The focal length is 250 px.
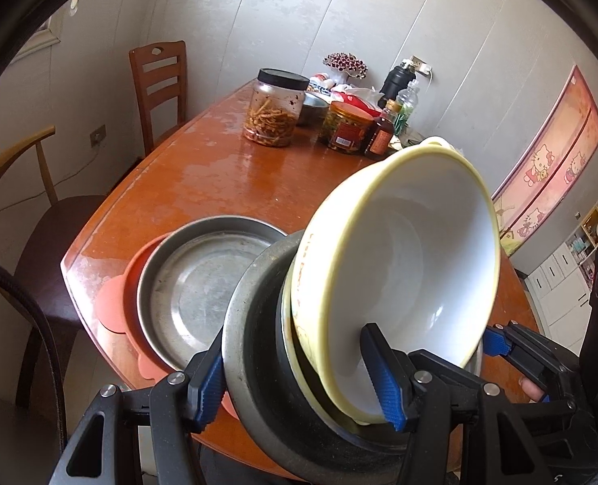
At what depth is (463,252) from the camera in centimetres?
11.3

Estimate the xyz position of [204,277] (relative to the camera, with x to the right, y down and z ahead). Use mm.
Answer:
(-77, 27, 192)

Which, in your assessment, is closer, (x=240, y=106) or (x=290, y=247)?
(x=290, y=247)

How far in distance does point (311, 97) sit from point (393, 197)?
599mm

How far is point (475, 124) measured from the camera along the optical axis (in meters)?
1.072

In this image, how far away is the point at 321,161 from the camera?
1.477 feet

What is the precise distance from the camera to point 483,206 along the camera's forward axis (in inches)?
3.68

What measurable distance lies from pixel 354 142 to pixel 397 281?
17.41 inches

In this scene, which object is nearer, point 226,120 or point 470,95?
point 226,120

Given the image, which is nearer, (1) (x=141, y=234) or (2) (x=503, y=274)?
(1) (x=141, y=234)

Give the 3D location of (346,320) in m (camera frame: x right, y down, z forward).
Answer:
(0.023, 0.037, 0.113)

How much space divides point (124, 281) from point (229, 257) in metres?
0.092

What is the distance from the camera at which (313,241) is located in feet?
0.275

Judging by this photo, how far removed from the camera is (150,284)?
0.546ft

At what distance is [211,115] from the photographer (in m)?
0.482

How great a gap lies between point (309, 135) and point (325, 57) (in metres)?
0.704

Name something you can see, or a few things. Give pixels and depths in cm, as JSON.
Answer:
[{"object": "grey metal dish", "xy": [260, 345], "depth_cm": 9.8}, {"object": "yellow bowl", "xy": [406, 257], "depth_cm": 12.7}, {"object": "steel plate", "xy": [200, 281], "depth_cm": 18.9}, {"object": "orange mat", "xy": [117, 301], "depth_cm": 13.9}]

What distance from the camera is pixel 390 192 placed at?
0.349ft
